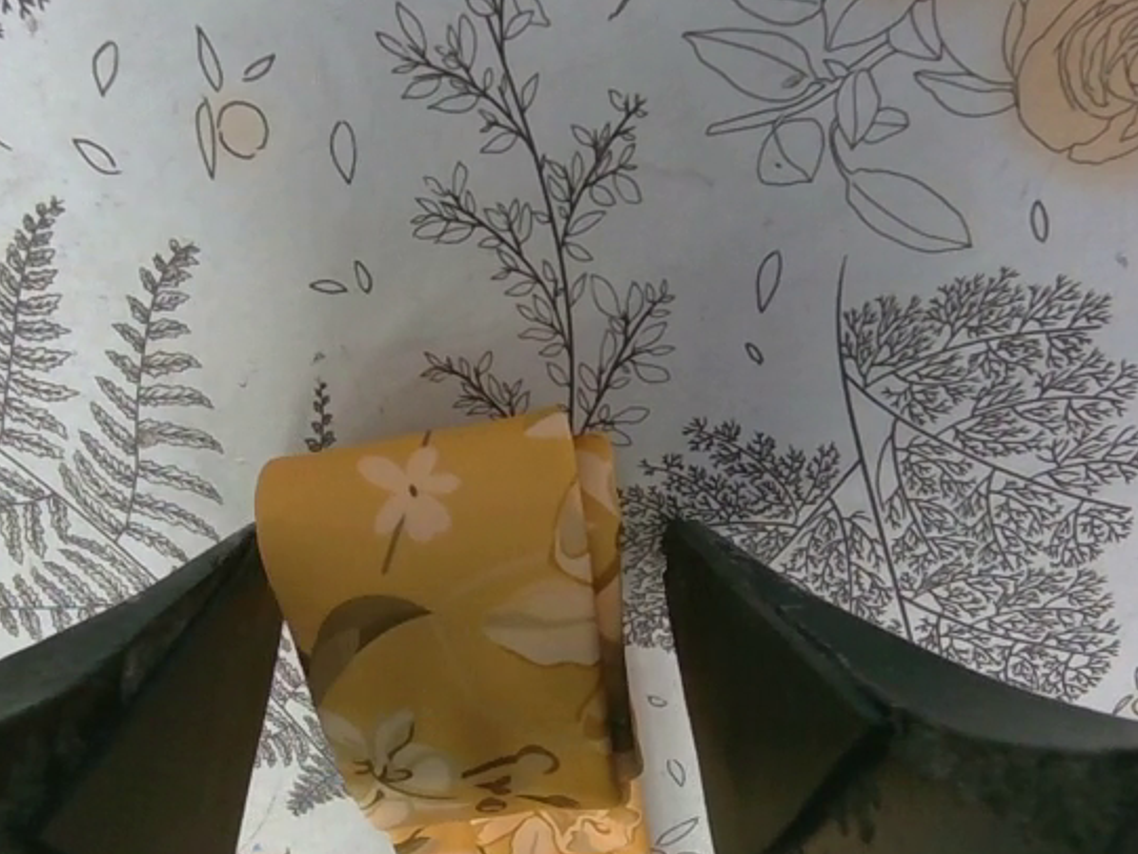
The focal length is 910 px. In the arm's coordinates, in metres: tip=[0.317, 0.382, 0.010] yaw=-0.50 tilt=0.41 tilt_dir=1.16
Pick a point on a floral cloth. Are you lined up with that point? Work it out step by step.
Floral cloth: at (440, 531)
Where the gripper would land: (472, 536)
Error right in the picture ≈ -0.002 m
Error up in the picture ≈ 0.021 m
Picture right, in the arm's axes = (cos(yaw), sin(yaw)) = (cos(-0.50), sin(-0.50)) = (0.878, -0.479)
Picture up, in the arm's axes = (-sin(yaw), cos(yaw)) = (0.479, 0.878)
Move = error right × picture right + error up × picture up = -0.002 × (0.878, -0.479) + 0.021 × (0.479, 0.878) = (0.008, 0.019) m
Goal = tip + move = (0.317, 0.382) + (0.008, 0.019) = (0.325, 0.401) m
Distance to move = √(0.008² + 0.019²) = 0.021 m
Lined up (within 0.02 m)? 0.021 ≥ 0.02, so no
